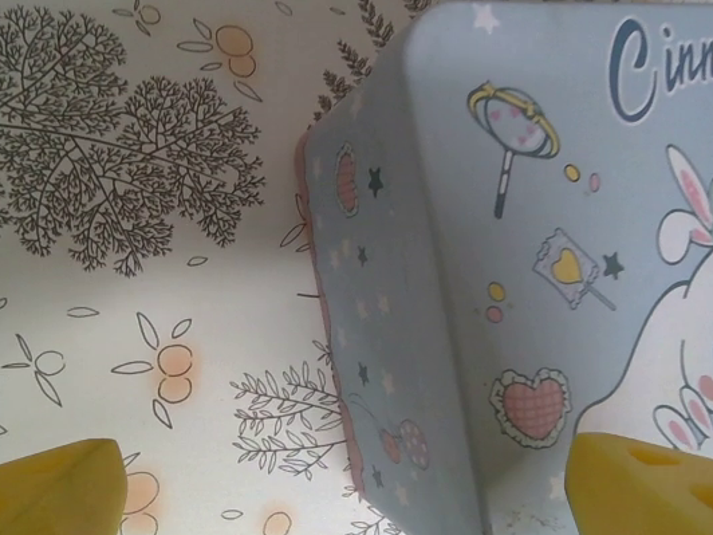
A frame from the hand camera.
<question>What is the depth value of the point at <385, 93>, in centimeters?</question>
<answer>10.2</answer>
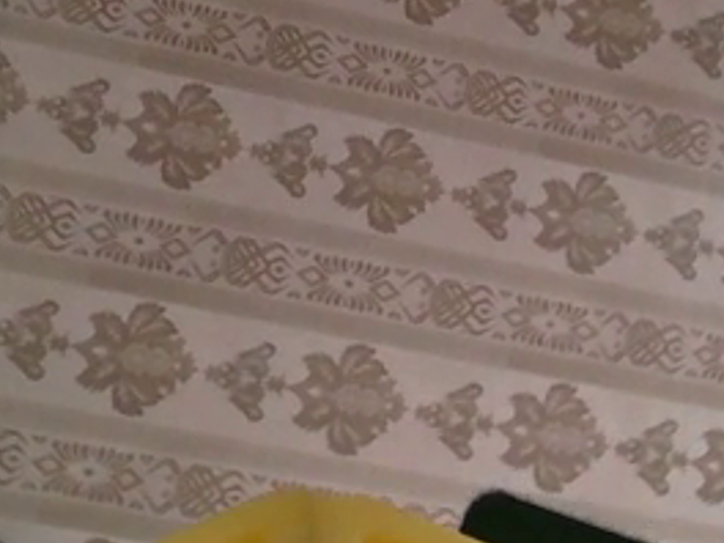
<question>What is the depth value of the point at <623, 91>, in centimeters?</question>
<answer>72.8</answer>
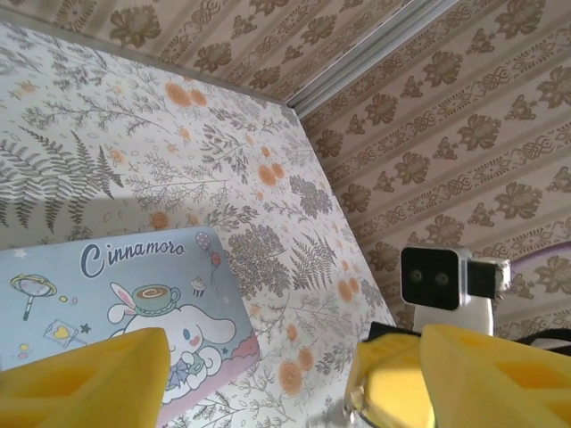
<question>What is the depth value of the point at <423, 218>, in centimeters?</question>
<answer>69.6</answer>
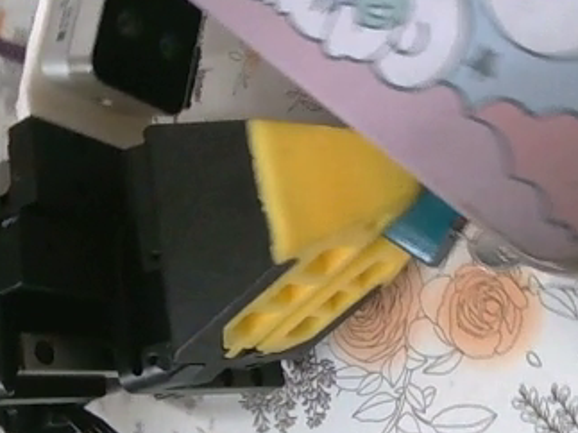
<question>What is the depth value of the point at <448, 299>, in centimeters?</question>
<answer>19.9</answer>
